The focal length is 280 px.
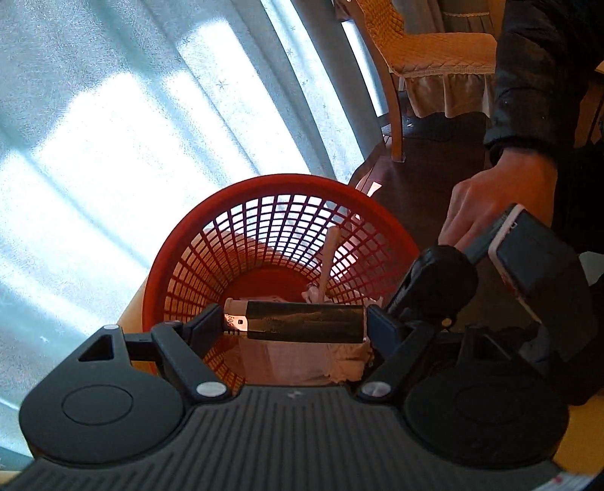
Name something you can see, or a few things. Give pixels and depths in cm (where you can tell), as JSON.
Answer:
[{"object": "red mesh basket", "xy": [177, 242]}, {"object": "lighter", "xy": [298, 322], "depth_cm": 12.5}]

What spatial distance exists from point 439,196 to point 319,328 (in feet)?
3.178

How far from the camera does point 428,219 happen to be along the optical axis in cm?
89.6

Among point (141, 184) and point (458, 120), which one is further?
point (458, 120)

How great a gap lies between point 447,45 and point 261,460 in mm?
1081

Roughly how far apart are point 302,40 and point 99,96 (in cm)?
54.5

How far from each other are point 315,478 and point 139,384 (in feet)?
0.160

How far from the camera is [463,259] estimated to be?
5.63 inches

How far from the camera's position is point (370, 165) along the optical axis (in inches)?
41.92

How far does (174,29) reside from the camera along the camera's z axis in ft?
1.044

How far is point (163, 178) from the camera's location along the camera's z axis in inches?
16.44

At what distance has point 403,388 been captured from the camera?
0.064 metres

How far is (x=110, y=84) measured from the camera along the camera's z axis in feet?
0.952

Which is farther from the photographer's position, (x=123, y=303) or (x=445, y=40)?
(x=445, y=40)

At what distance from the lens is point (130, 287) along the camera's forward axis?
44.6 centimetres

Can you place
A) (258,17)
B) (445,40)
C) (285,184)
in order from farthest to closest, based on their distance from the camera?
(445,40) > (258,17) > (285,184)

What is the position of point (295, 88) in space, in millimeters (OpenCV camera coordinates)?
(-1, -338, 560)

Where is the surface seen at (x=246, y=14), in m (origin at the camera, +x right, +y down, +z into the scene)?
(-0.094, -0.433, 0.404)
